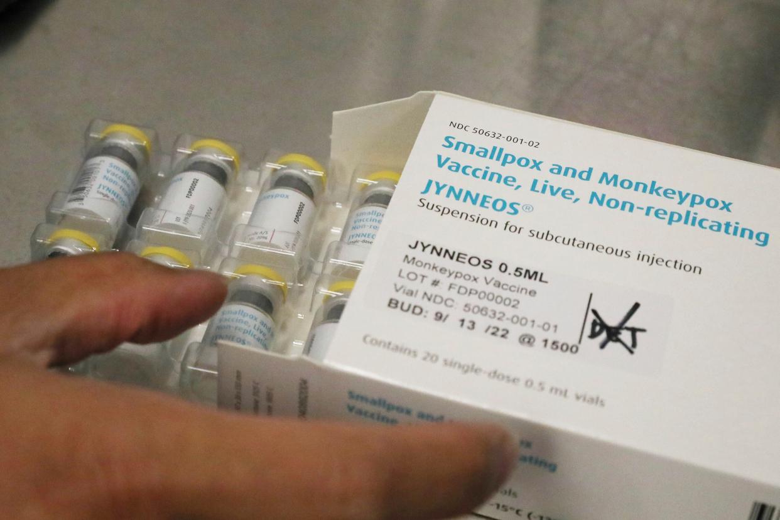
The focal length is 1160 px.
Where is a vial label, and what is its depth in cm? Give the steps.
Position in the image: (105, 189)
Edges: (68, 194), (139, 184)
Apparent size = sqrt((139 - 68)^2 + (194 - 184)^2) = 72 px
Physical size: about 1.9 cm
Distance = focal length * physical size / apparent size = 1160 * 1.9 / 72 = 30.6 cm
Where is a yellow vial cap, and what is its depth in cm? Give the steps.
Position in the image: (263, 274)
Edges: (238, 265), (286, 284)
Apparent size = sqrt((286 - 238)^2 + (284 - 265)^2) = 52 px
Physical size: about 1.3 cm
Distance = focal length * physical size / apparent size = 1160 * 1.3 / 52 = 29.0 cm
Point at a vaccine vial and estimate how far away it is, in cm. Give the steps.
Position in the image: (234, 328)
Edges: (186, 397), (274, 270)
Apparent size = sqrt((274 - 186)^2 + (397 - 270)^2) = 155 px
Physical size: about 3.7 cm
Distance = focal length * physical size / apparent size = 1160 * 3.7 / 155 = 27.7 cm
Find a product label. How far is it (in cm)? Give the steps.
Position in the image: (521, 307)
Edges: (371, 279), (664, 340)
Apparent size = sqrt((664 - 371)^2 + (340 - 279)^2) = 299 px
Physical size: about 6.4 cm
Distance = focal length * physical size / apparent size = 1160 * 6.4 / 299 = 24.8 cm
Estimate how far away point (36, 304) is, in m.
0.238
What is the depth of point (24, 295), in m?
0.240
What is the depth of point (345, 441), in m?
0.214
